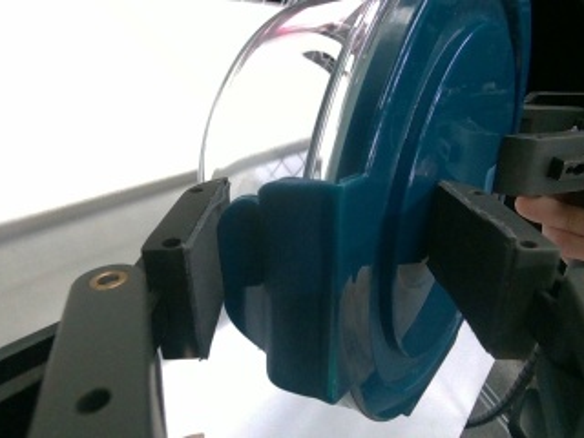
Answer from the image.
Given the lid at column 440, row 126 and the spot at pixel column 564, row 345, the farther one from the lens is the lid at column 440, row 126.
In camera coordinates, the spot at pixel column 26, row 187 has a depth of 34.8 cm.
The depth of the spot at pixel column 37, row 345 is 7.1 cm.
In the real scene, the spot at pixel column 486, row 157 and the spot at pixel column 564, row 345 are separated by 10.2 cm, point to point.
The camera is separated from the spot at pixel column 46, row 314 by 30.4 cm.
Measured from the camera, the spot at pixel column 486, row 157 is 15.1 cm away.
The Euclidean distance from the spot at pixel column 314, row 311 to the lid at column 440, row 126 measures 5.8 cm.
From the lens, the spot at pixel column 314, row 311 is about 9.0 cm away.
